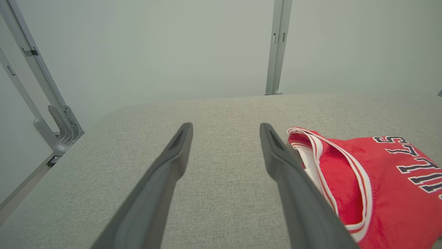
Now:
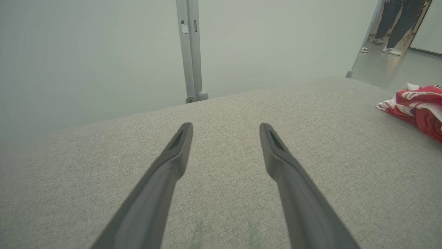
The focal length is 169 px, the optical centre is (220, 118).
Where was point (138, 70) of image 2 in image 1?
[234, 69]
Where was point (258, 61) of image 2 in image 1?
[335, 69]
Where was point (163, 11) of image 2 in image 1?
[261, 26]
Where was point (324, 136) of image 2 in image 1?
[385, 128]
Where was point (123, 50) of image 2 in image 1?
[228, 54]
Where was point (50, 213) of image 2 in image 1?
[211, 131]
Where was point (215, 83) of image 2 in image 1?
[291, 85]
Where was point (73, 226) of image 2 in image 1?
[224, 137]
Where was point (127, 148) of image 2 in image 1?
[242, 112]
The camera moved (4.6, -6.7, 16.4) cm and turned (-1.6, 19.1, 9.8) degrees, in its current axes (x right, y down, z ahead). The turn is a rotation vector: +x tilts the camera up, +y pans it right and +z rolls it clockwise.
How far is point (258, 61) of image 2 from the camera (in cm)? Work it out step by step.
Same point in image 1: (335, 69)
Lens distortion: small
Corrected for the turn = (335, 69) rotated by (1.6, -19.1, -9.8) degrees = (258, 59)
Parallax in y = 59 - 61 = -2 px, too small to triangulate
Depth by eye ~ 72.7 cm
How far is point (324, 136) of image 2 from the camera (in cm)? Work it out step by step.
Same point in image 1: (385, 128)
Lens distortion: too large to triangulate
Depth by eye ~ 26.5 cm
